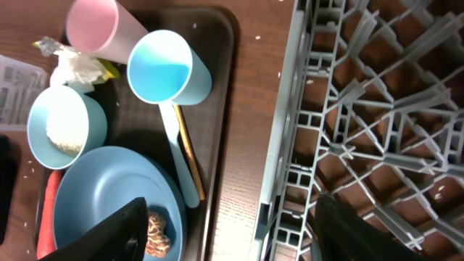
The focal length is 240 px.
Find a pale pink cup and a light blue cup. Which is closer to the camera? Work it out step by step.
Pale pink cup: at (104, 22), depth ≈ 28.8 cm
Light blue cup: at (59, 98), depth ≈ 34.7 cm
Comparison: 28.8 < 34.7
Closer: pale pink cup
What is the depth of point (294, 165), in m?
0.266
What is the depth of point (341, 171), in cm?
26.1
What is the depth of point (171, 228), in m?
0.317
